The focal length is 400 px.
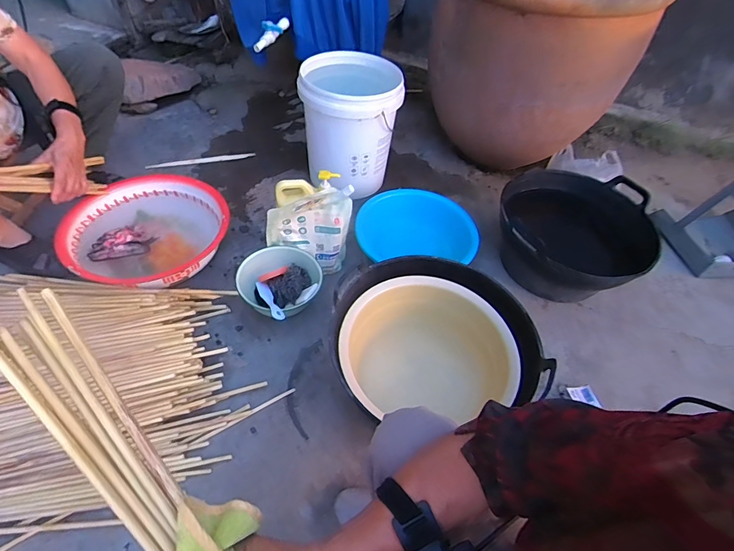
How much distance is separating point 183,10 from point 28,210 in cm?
115.4

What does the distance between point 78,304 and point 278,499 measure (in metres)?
0.61

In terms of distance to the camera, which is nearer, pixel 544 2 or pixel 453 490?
pixel 453 490

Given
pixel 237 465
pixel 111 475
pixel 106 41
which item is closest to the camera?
pixel 111 475

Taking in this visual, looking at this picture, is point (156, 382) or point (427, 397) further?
point (427, 397)

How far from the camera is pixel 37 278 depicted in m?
0.93

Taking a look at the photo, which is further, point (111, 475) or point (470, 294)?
point (470, 294)

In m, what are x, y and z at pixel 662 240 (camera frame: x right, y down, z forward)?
(0.771, -0.092, 1.031)

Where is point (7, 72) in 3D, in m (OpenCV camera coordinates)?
(-0.853, -0.481, 0.943)

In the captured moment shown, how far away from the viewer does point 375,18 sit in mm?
1234

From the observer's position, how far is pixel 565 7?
0.87 metres

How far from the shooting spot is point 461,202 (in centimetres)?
122.3

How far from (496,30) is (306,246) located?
69.6 centimetres

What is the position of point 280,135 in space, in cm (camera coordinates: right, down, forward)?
(-31.3, -51.2, 144.5)

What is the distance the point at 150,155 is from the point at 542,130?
4.066 feet

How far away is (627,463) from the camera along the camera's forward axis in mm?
232

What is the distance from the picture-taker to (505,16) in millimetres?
915

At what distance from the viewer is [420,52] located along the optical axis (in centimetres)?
168.8

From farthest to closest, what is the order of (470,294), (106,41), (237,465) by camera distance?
(106,41)
(470,294)
(237,465)

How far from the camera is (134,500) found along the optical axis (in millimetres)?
335

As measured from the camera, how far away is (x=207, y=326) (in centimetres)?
94.1

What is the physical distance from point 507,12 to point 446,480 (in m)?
1.00

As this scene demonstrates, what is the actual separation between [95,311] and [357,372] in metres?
0.59
